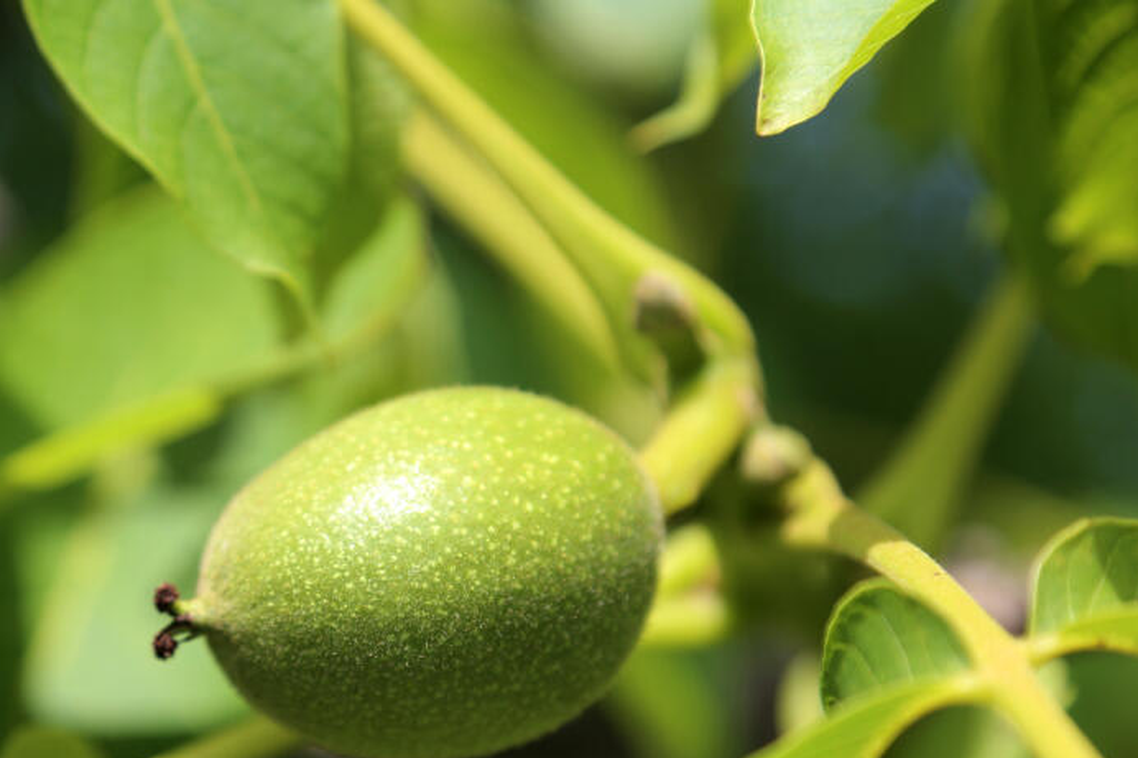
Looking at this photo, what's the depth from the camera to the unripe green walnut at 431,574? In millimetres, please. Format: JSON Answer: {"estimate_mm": 204}
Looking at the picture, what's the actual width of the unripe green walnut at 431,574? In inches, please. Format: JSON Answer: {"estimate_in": 1.2}
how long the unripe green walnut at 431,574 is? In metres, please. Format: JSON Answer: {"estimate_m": 0.042}
